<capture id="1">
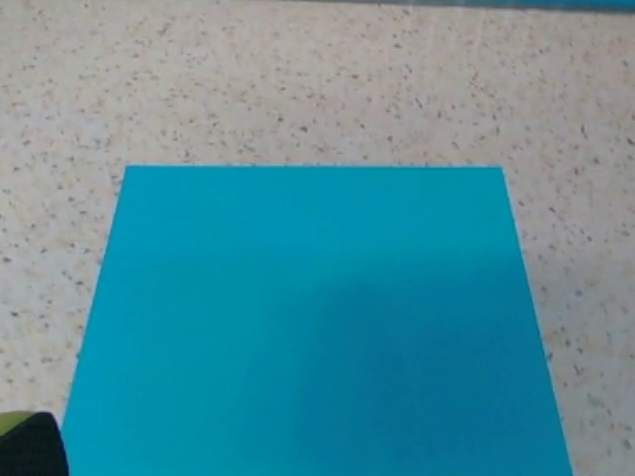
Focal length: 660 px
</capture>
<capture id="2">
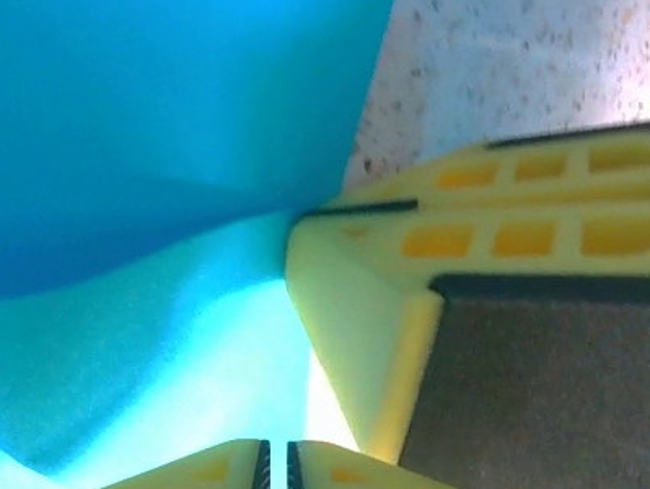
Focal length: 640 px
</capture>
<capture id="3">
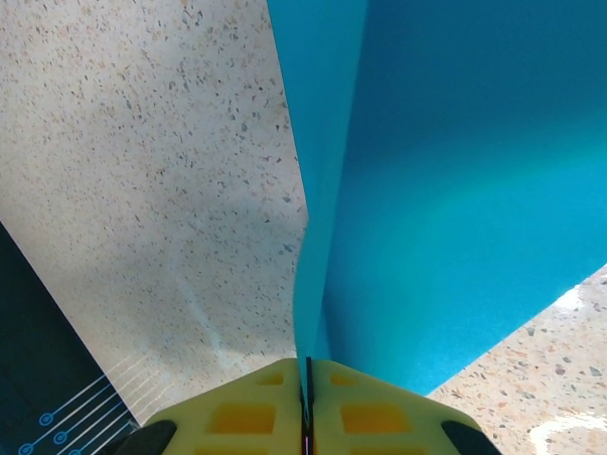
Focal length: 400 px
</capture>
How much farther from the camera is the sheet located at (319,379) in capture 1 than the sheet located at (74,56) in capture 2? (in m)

0.190

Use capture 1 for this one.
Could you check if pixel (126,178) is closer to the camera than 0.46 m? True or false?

True

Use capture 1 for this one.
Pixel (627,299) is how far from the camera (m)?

0.286

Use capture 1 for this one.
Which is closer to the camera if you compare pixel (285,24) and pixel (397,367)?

pixel (397,367)

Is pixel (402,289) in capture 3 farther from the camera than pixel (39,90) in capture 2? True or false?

True

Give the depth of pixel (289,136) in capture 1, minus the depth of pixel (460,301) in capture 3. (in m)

0.211

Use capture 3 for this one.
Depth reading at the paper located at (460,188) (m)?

0.119

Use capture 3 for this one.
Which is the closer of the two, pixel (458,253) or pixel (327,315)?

pixel (458,253)

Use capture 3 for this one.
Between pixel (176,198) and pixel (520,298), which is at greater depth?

pixel (176,198)

